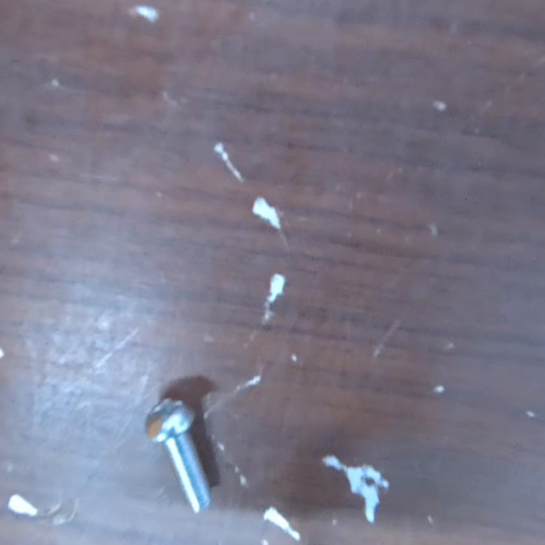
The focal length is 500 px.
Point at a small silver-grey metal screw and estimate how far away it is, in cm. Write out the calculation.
Pixel: (172, 418)
Edges: (165, 399), (184, 491)
Span in pixels = sqrt((184 - 165)^2 + (491 - 399)^2) = 94 px
Physical span: about 2.0 cm
Distance from the camera = focal length * physical span / span in pixels = 500 * 2.0 / 94 = 10.6 cm
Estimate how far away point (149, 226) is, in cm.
8.9
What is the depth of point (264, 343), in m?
0.096
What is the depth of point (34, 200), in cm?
8.8
